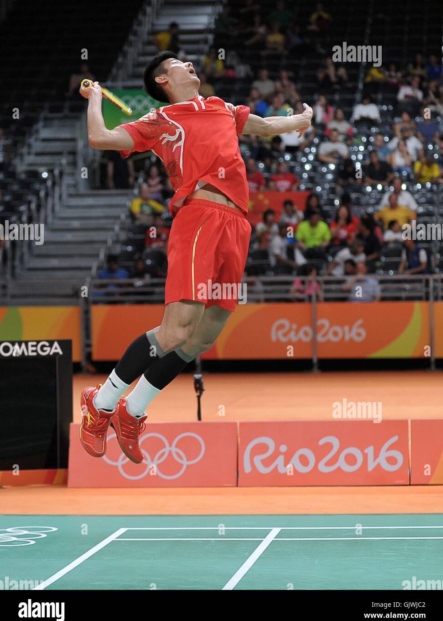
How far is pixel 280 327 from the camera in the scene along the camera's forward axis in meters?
15.8

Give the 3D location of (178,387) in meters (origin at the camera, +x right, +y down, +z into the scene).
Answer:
(-0.69, 1.24, 14.48)

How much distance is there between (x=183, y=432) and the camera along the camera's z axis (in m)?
8.44

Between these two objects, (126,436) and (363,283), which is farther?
(363,283)

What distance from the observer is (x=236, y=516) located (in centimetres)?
741

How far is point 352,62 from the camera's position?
69.7ft

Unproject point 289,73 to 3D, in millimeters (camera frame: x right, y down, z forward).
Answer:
(1509, -5291, 20204)

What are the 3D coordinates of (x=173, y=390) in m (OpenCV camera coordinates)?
(-0.75, 1.25, 14.04)

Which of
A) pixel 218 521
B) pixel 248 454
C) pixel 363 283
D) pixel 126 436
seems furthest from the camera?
pixel 363 283

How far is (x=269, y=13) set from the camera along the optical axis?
2271cm

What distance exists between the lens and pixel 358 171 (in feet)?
56.4

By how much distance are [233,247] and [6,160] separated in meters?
15.7

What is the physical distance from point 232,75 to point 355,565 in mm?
16580

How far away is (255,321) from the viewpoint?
15780 mm

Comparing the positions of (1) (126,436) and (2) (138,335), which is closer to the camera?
(1) (126,436)

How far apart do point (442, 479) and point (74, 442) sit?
3.48m

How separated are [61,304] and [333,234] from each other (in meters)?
5.28

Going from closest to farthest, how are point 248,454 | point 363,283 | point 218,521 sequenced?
point 218,521 < point 248,454 < point 363,283

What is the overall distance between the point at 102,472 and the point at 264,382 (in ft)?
21.7

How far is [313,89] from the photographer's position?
2039 cm

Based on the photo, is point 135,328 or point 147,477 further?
point 135,328

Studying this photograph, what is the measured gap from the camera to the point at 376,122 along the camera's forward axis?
18.6 meters
